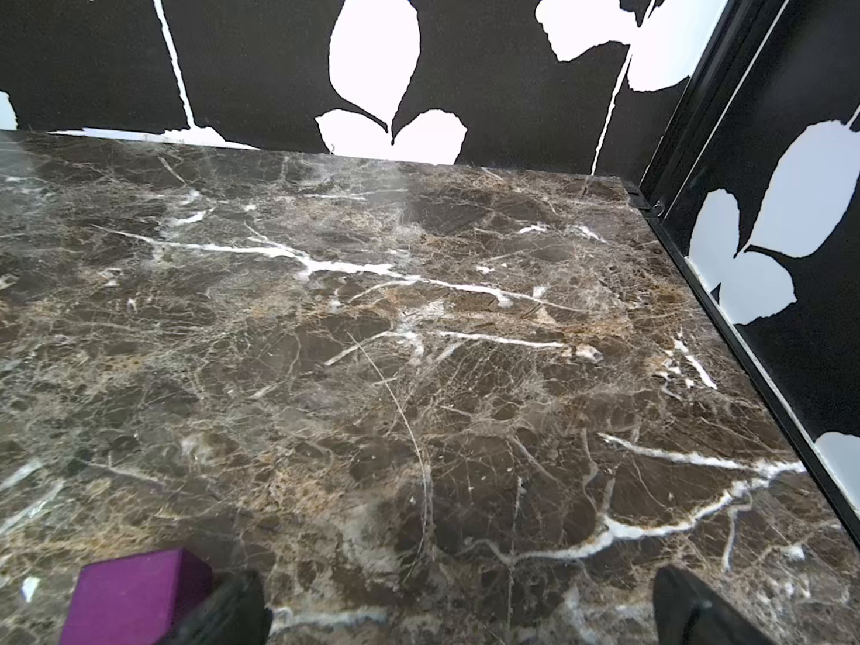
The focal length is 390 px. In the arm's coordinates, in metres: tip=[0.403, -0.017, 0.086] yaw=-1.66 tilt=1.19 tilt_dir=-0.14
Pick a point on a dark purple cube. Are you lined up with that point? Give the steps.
Dark purple cube: pixel (134, 595)
Where the gripper would land if it went straight down: (435, 640)
Gap right in the picture ≈ -0.097 m
Gap up in the picture ≈ 0.003 m
Picture right, in the arm's axes = (cos(yaw), sin(yaw)) = (cos(-1.66), sin(-1.66)) = (-0.089, -0.996)
Picture up, in the arm's axes = (-sin(yaw), cos(yaw)) = (0.996, -0.089)
Move = gap right × picture right + gap up × picture up = -0.097 × (-0.089, -0.996) + 0.003 × (0.996, -0.089) = (0.012, 0.096) m
New position = tip + move = (0.403, -0.017) + (0.012, 0.096) = (0.415, 0.079) m
Distance to move = √(0.012² + 0.096²) = 0.097 m
Lined up (within 0.02 m)? 0.097 ≥ 0.02, so no
